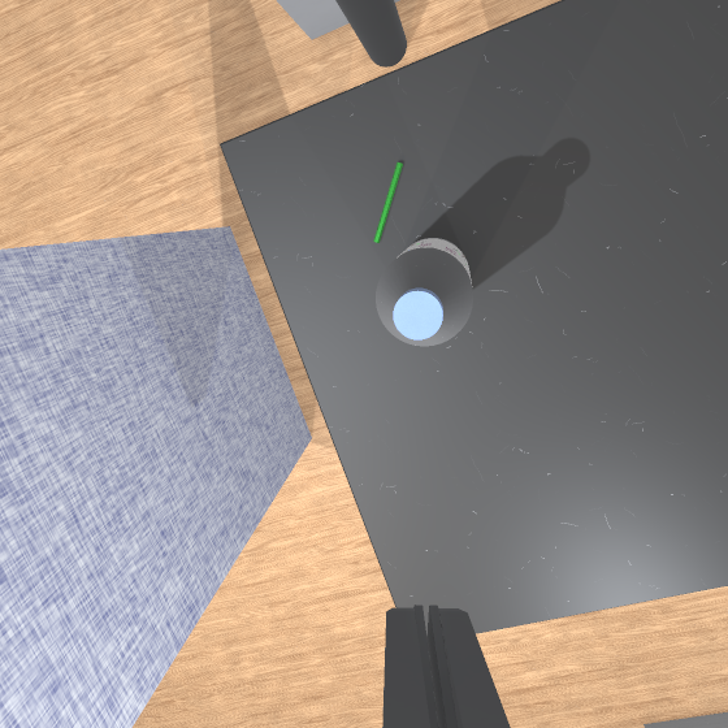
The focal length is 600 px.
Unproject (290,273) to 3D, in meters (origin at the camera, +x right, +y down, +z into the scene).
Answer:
(-0.072, -0.089, 0.587)

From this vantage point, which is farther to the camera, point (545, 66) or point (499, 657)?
point (499, 657)

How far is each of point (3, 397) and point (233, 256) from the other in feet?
2.763

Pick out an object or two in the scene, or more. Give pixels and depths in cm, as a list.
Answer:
- bottle (423, 303): 35.8 cm

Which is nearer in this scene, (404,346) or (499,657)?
(404,346)

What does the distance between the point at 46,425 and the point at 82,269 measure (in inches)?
10.62

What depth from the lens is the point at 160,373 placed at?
1.013m

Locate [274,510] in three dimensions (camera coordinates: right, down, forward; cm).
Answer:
(-25.3, 41.5, 169.9)

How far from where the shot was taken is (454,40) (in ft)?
4.345

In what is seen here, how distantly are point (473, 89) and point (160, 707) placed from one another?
2.118 metres

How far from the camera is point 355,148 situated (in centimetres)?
54.8

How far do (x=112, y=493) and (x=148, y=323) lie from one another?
324 millimetres

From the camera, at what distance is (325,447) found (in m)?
1.625

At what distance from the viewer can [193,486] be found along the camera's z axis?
100.6 centimetres

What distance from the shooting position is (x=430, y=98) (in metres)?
0.528

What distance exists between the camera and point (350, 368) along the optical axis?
603 millimetres

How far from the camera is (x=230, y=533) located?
3.534 feet

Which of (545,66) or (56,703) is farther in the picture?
(56,703)
